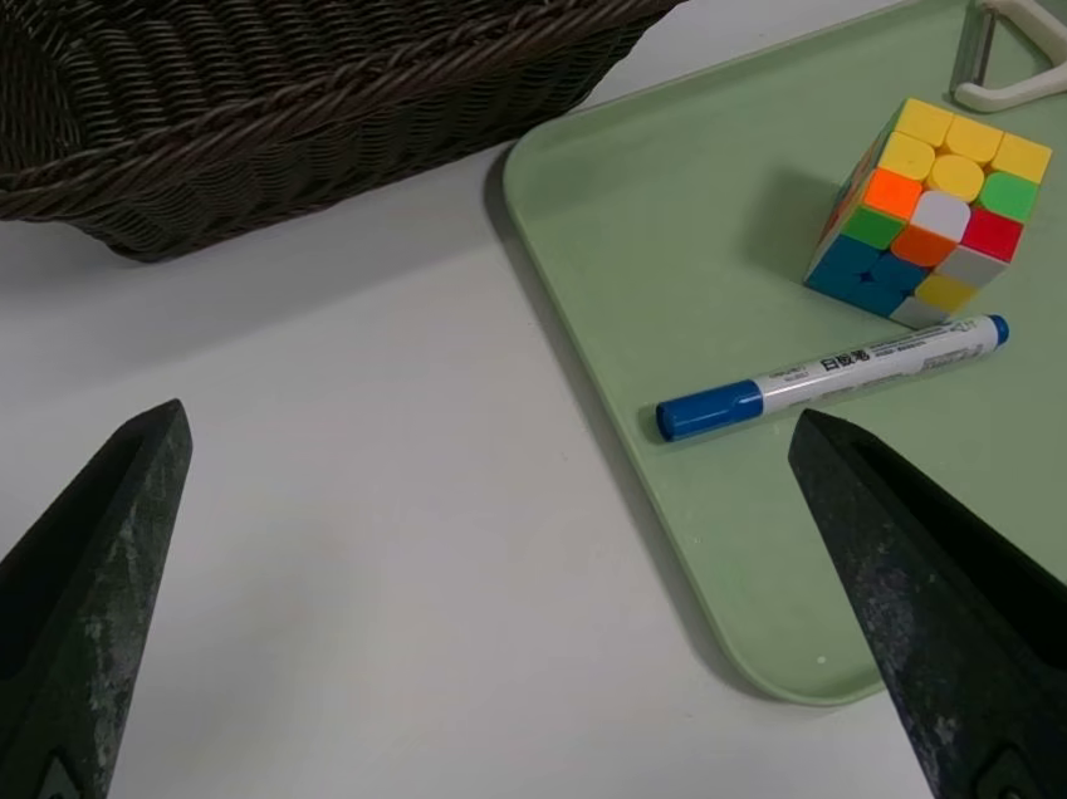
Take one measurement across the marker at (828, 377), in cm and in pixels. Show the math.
Actual size: about 14.6 cm
Endpoints: (656, 425), (1008, 328)
Size in the image = sqrt((1008 - 656)^2 + (425 - 328)^2) = 365 px
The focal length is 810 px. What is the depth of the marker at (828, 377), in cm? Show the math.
Distance = focal length * actual size / size in the image = 810 * 14.6 / 365 = 32.4 cm
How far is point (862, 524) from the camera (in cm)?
10.5
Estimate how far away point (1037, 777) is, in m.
0.074
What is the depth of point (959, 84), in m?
0.373
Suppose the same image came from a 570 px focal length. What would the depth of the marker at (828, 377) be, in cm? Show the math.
Distance = focal length * actual size / size in the image = 570 * 14.6 / 365 = 22.8 cm
